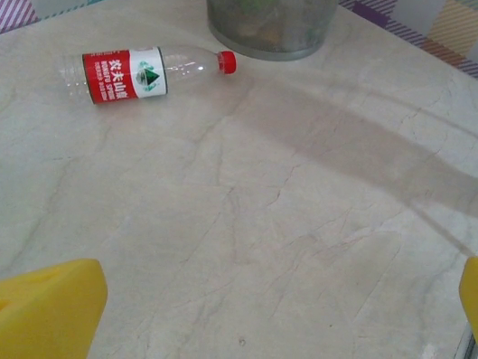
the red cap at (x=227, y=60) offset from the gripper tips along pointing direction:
43.0 centimeters
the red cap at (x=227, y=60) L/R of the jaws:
left
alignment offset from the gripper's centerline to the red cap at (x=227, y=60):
7.3 centimeters left; 4.1 centimeters down
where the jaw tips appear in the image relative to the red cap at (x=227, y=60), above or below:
below
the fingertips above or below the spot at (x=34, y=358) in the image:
above
